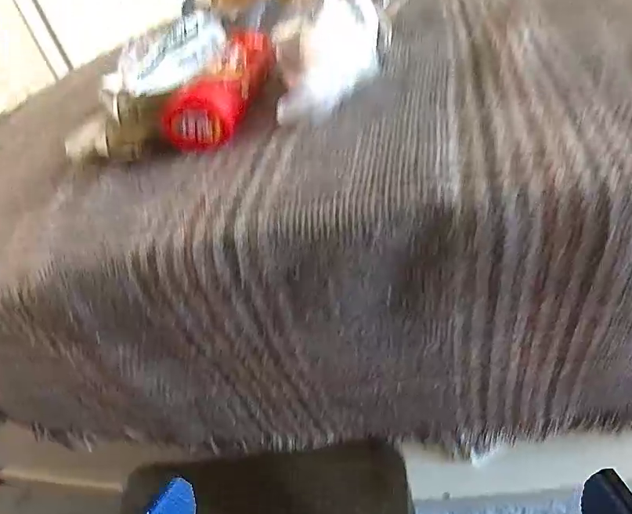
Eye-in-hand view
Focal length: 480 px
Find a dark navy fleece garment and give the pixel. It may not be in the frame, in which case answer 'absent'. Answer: absent
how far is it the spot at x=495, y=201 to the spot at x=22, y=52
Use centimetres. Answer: 92.0
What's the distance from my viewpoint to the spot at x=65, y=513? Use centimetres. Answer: 52.9
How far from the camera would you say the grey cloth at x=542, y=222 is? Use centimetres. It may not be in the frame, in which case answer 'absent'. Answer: 13.5
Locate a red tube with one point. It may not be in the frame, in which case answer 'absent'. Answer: x=217, y=96
